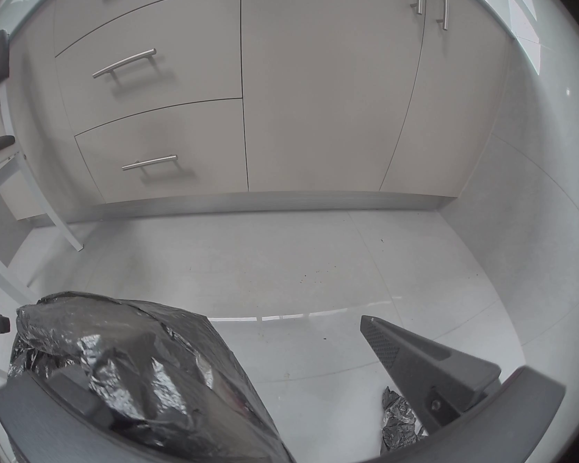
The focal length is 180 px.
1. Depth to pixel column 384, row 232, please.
54.9 cm
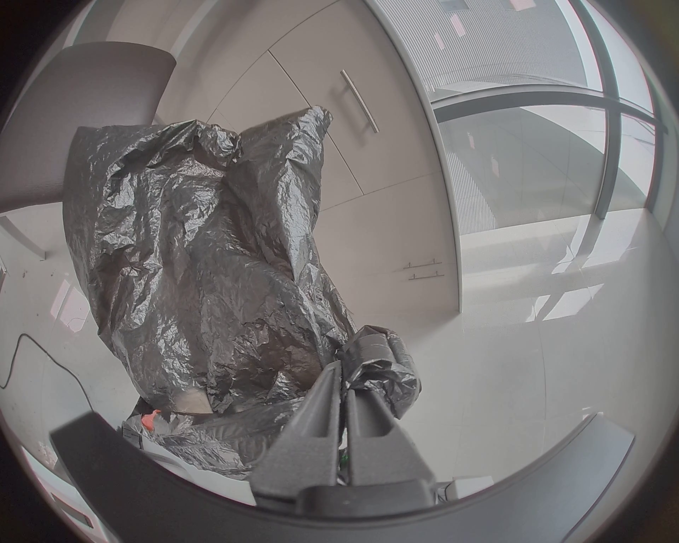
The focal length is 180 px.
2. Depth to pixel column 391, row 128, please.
33.2 cm
